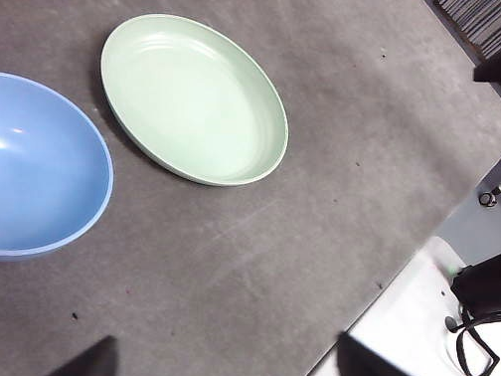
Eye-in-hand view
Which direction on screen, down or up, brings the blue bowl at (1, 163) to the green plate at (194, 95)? up
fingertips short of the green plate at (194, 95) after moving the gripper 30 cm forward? yes
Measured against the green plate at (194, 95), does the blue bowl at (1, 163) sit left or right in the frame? left
